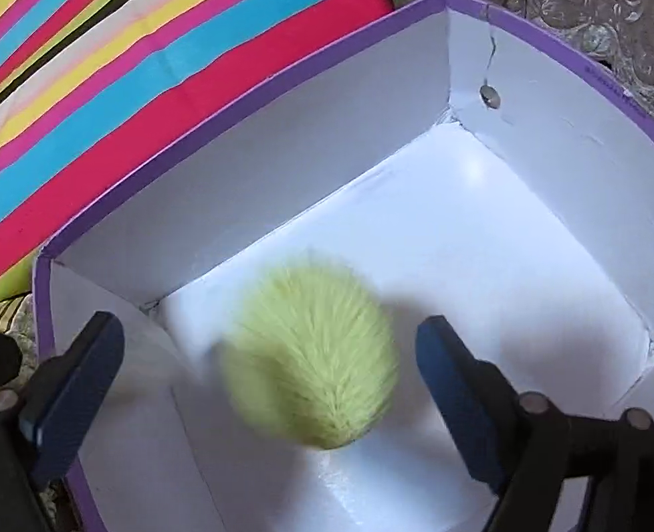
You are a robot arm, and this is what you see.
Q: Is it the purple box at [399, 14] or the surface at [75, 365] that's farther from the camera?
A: The purple box at [399, 14].
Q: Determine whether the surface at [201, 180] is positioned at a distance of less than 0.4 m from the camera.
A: Yes.
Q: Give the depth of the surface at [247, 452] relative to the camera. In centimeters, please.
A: 23.7 cm.
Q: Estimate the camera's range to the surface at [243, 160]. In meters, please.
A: 0.232 m.
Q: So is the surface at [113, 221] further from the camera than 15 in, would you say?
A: No.
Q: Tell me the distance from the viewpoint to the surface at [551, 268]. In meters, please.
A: 0.238 m.
